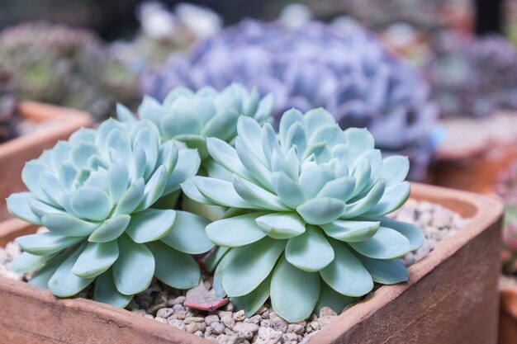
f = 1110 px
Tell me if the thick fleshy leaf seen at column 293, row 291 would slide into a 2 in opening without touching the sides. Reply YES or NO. YES
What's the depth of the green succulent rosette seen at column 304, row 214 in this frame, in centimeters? 50.4 cm
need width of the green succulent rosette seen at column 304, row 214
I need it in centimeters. 11.3 cm
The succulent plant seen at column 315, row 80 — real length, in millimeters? 226 mm
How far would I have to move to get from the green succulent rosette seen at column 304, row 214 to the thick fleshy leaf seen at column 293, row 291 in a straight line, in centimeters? 3.6 cm
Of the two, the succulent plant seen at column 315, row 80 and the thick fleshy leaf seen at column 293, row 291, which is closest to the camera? the thick fleshy leaf
